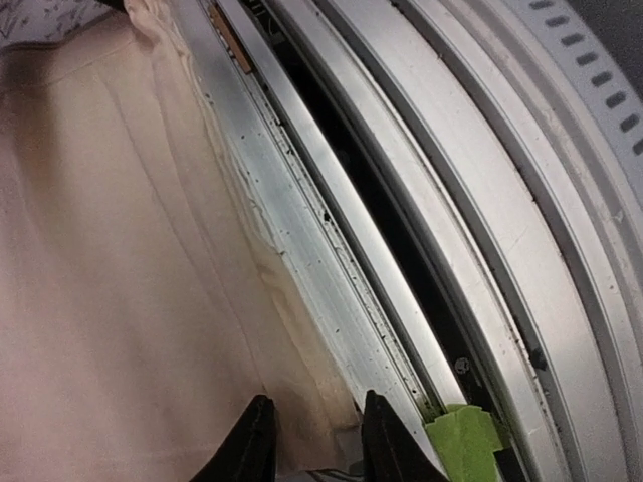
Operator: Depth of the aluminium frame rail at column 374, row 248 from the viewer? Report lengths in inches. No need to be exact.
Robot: ~5 inches
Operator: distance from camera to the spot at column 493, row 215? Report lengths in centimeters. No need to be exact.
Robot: ~10 centimeters
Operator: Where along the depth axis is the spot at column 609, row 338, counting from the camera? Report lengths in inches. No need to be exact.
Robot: ~4 inches
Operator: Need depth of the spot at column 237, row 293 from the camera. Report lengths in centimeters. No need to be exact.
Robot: ~12 centimeters
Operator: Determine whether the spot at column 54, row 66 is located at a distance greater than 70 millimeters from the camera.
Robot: yes
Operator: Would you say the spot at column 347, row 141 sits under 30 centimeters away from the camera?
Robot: yes
